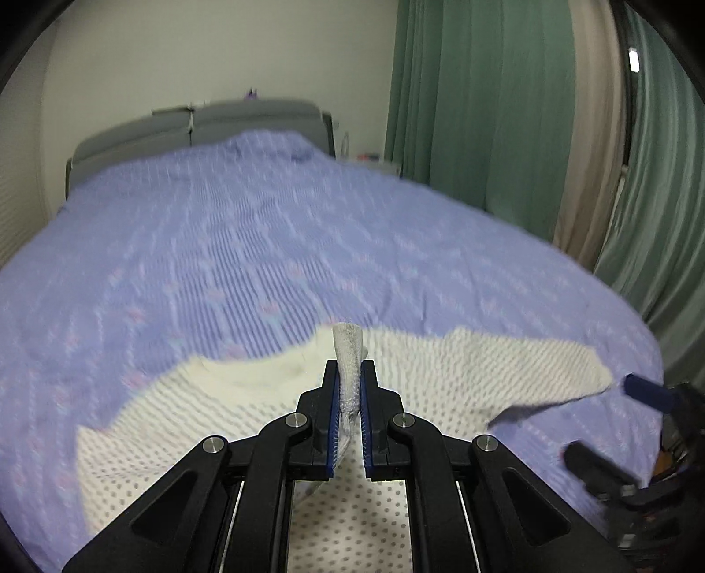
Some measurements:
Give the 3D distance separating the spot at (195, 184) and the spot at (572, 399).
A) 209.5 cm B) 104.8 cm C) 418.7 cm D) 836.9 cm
B

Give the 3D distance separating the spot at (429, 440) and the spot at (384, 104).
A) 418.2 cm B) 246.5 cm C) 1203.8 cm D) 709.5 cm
B

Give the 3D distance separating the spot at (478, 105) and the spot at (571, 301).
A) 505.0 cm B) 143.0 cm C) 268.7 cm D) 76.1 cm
B

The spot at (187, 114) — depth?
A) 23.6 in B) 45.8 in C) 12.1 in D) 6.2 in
B

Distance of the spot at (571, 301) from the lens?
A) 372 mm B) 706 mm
A

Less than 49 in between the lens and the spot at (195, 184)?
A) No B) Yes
B

